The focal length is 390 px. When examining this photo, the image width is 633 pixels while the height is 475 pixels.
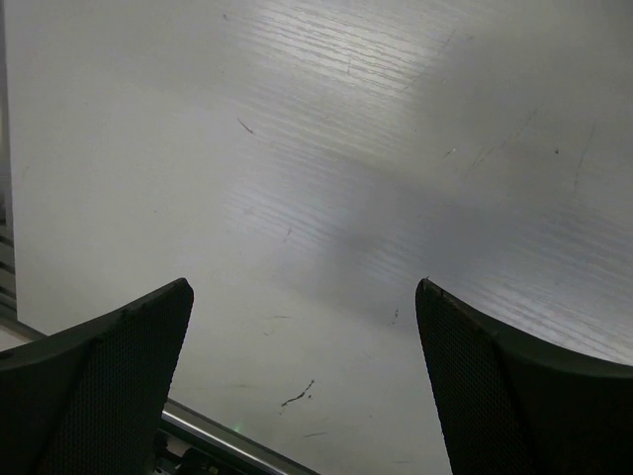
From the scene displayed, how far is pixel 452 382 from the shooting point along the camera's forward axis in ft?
0.348

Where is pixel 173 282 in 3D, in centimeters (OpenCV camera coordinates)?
(-5.0, 1.5, 13.7)

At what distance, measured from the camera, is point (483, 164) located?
19.9 centimetres

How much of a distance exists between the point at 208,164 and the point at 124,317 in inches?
6.15

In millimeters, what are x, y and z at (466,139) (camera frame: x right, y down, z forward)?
(76, -52, 197)

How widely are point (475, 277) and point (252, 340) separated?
0.521ft

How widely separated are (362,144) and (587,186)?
11.4 cm

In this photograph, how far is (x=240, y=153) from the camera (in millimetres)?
234

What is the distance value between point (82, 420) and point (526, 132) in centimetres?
20.7

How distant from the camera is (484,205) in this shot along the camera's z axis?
8.09 inches

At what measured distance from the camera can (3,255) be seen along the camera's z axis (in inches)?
13.97

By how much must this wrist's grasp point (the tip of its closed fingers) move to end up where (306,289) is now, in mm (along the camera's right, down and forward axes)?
(-1, 15, 105)

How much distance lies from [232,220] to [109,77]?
117mm

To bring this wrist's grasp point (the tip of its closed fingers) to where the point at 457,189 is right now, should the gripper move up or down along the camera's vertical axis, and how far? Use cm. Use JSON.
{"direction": "up", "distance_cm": 4.4}

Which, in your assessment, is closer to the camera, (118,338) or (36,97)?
(118,338)

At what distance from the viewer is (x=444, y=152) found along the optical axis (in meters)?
0.202

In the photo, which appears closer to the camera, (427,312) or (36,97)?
(427,312)

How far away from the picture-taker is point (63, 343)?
0.085m

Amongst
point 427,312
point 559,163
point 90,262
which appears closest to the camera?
point 427,312

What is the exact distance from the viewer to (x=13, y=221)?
0.307m

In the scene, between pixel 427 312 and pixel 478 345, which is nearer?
pixel 478 345

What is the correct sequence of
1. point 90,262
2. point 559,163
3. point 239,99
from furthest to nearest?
point 90,262 → point 239,99 → point 559,163

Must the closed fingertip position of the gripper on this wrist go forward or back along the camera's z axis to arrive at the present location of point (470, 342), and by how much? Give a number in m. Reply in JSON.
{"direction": "back", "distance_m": 0.056}

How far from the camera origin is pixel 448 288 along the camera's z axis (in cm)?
22.7

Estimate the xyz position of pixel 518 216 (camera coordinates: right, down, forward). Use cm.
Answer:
(10.6, -1.3, 20.3)

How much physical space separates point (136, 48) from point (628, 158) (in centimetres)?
26.8

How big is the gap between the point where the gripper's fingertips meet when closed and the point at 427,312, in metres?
0.048
